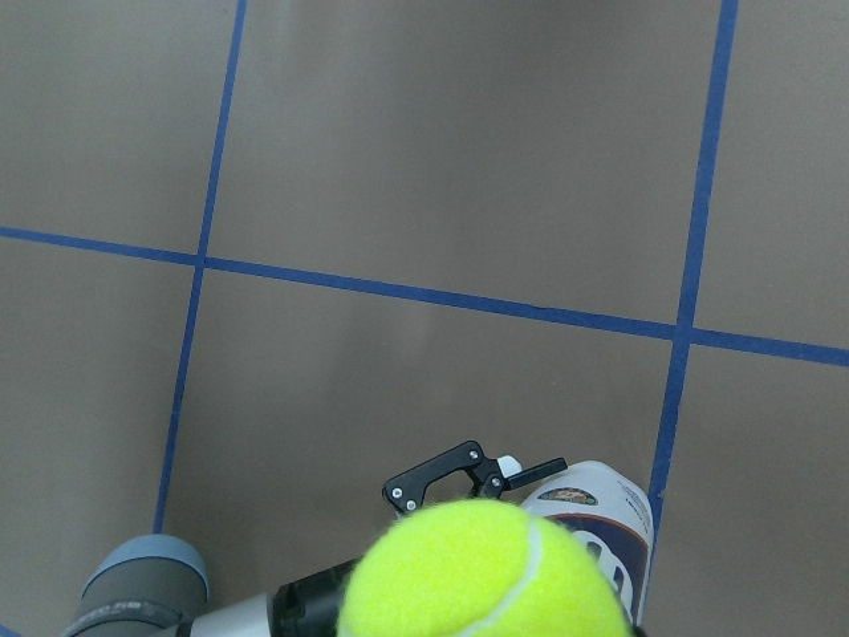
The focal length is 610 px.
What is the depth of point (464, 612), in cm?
13.4
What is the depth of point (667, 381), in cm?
39.5
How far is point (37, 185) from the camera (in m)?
0.635
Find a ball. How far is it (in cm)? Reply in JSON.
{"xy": [464, 567], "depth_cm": 13.9}
